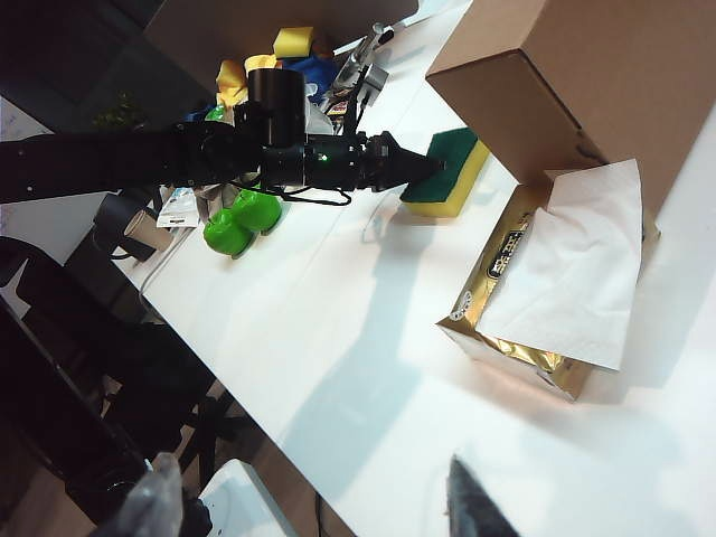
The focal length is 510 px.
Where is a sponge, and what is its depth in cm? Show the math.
Pixel: (292, 44)
Edges: (274, 42), (311, 42)
Apparent size = 311 - 274 = 37 px
True size ≈ 8.1 cm
Distance = focal length * true size / apparent size = 510 * 8.1 / 37 = 111.6 cm
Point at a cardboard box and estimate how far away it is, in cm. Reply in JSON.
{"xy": [567, 84], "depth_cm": 29.8}
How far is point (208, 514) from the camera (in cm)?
55.4
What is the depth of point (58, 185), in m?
0.421
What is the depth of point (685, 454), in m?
0.275
